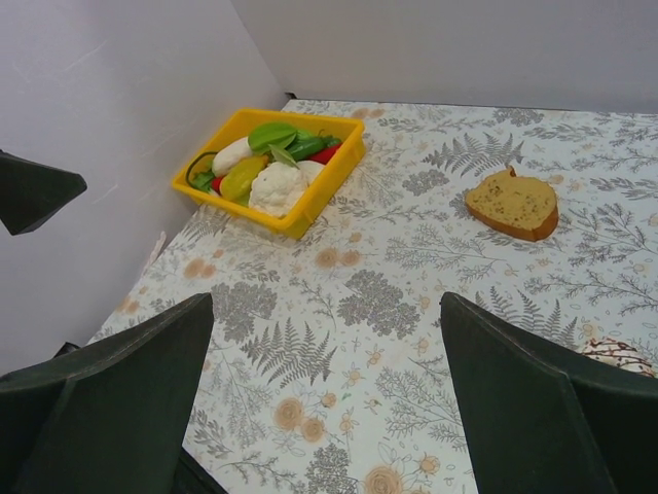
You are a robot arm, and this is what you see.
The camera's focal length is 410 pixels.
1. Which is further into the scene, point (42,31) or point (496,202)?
point (42,31)
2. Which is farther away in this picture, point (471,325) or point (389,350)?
point (389,350)
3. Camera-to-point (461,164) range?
25.1 inches
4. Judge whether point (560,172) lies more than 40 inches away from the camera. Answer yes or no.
no
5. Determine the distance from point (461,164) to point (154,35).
24.2 inches
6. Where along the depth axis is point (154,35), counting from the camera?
29.7 inches
